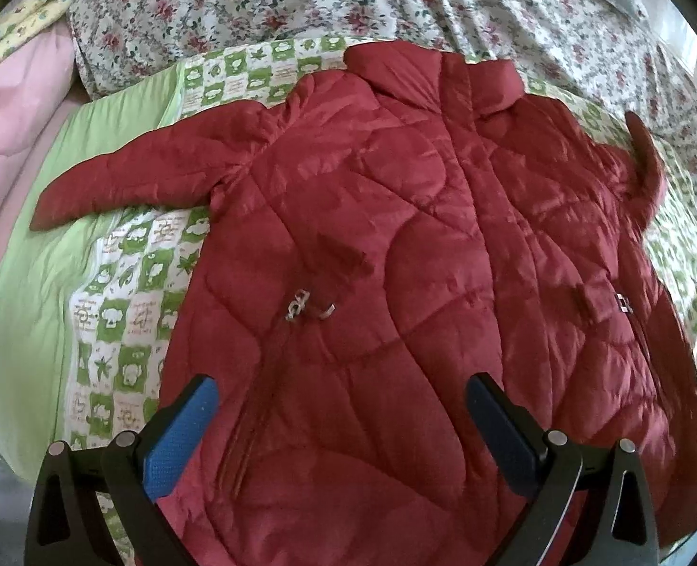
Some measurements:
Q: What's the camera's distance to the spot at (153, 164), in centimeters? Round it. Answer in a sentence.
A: The camera sees the spot at (153, 164) at a depth of 26 centimeters.
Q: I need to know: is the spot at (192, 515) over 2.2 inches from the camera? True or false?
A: true
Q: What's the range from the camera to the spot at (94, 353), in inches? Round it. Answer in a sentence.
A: From where the picture was taken, the spot at (94, 353) is about 8 inches away.
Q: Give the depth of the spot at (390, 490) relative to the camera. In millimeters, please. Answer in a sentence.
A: The camera is separated from the spot at (390, 490) by 146 millimeters.
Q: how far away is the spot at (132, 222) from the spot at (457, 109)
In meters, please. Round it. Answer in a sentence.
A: The distance separating the spot at (457, 109) and the spot at (132, 222) is roughly 0.42 meters.
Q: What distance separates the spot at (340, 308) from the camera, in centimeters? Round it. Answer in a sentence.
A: Looking through the camera, the spot at (340, 308) is about 19 centimeters away.
